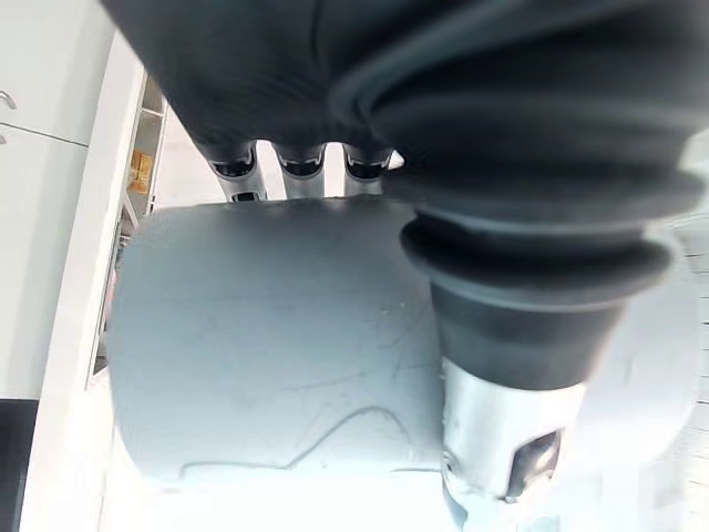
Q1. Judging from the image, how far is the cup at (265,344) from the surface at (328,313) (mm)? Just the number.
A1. 17

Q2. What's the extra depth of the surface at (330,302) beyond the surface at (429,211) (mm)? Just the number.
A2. 25

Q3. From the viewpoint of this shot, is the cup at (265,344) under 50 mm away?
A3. No.

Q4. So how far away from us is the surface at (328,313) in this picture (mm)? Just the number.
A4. 81

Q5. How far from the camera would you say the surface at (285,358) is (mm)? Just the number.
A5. 81

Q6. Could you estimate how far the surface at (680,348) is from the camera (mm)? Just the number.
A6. 83

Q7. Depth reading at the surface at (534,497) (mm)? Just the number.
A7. 73

